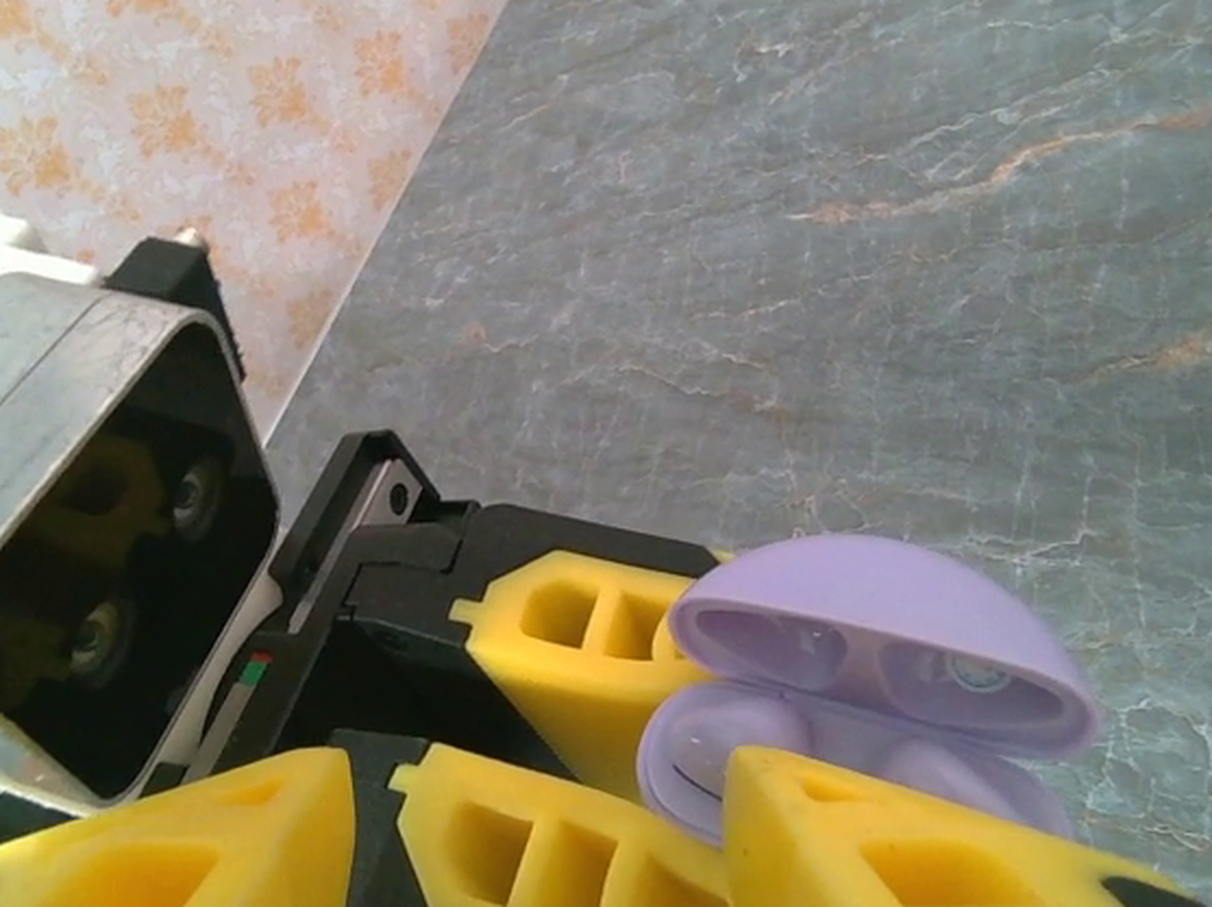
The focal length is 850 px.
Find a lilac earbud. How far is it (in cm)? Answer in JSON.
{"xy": [708, 734], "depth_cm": 10.4}
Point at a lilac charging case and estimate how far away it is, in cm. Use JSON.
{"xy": [867, 655], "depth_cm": 10.0}
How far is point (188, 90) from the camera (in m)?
0.637
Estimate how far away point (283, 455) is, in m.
0.660
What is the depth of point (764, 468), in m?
0.390
